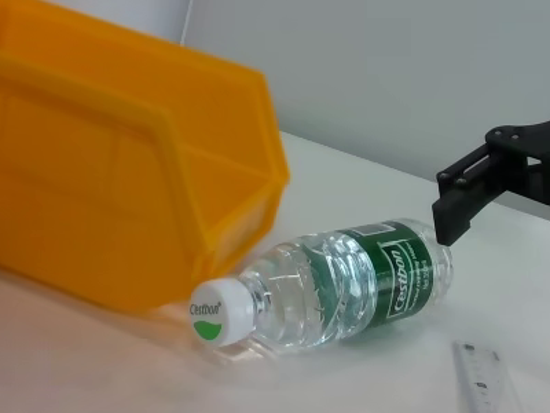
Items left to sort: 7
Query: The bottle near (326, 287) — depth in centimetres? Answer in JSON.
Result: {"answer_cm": 44.7}
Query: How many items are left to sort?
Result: There are 7 items left to sort.
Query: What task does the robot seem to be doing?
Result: Picking up a plastic bottle, perhaps to put it in the bin.
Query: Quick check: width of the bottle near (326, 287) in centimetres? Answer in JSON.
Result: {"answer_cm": 5.9}
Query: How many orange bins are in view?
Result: There is one orange bin.
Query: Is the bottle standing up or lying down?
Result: The bottle is lying on its side.
